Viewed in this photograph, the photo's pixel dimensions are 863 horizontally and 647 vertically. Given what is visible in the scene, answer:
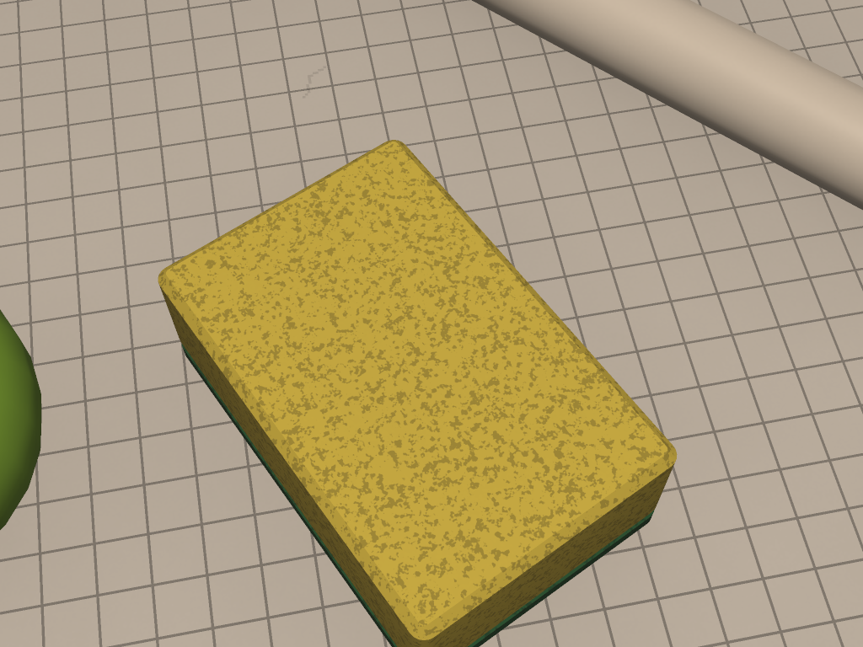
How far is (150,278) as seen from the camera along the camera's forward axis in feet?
0.95

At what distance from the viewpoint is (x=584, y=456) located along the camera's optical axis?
232 millimetres

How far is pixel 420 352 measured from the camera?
0.796 ft

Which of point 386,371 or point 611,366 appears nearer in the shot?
point 386,371

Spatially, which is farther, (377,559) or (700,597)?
(700,597)

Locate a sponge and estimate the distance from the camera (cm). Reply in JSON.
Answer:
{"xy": [416, 400], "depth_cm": 23.8}

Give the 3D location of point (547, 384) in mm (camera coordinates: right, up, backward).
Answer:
(22, -12, -239)

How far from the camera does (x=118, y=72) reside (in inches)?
12.66

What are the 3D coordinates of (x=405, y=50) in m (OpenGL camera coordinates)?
(-0.007, 0.071, -0.325)

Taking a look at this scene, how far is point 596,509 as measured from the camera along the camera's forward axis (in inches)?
8.96

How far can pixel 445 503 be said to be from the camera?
0.23 m

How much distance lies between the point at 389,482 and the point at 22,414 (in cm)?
7.0

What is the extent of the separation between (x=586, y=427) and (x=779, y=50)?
4.51 inches

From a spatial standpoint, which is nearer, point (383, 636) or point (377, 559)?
point (377, 559)

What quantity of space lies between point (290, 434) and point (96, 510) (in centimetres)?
5.6

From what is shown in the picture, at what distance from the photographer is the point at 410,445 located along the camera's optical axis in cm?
23.3

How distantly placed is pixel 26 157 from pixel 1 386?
0.10 meters

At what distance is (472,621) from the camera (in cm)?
22.7
